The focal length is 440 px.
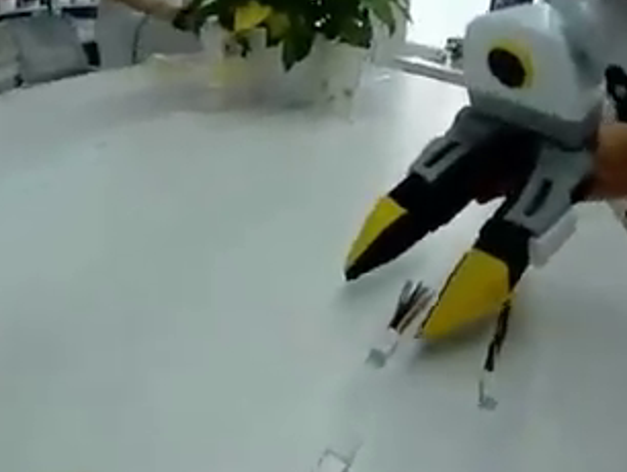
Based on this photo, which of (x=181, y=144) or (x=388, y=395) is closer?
(x=388, y=395)

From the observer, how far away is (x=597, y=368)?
0.215m

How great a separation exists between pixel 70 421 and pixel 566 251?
15.77 inches

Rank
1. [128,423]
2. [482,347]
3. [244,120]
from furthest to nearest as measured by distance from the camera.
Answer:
[244,120] > [482,347] > [128,423]

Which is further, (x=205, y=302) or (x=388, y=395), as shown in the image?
(x=205, y=302)

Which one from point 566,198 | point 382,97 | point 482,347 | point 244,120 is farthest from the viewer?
point 382,97

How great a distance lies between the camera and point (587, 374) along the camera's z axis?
8.21 inches

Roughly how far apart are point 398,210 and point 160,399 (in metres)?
0.153

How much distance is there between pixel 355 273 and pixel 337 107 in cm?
52.2

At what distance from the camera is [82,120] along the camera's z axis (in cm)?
53.8

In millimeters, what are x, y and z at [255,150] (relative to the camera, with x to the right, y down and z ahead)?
(-61, -92, 456)

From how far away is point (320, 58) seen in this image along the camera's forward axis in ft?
2.115

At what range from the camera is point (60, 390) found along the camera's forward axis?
0.150 metres

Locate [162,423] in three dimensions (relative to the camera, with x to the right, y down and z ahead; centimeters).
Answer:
(-5.7, 7.2, 14.8)

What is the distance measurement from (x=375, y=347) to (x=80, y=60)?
2612 mm

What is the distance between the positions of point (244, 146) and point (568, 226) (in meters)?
0.348

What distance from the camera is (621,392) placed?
0.197 meters

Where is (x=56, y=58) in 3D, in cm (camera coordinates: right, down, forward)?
(-141.2, -107.1, 200.8)

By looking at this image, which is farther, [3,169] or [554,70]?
[3,169]

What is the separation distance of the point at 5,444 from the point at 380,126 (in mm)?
621

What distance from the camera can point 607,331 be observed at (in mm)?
252

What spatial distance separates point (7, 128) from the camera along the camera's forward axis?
1.651 ft

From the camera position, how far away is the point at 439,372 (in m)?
0.197
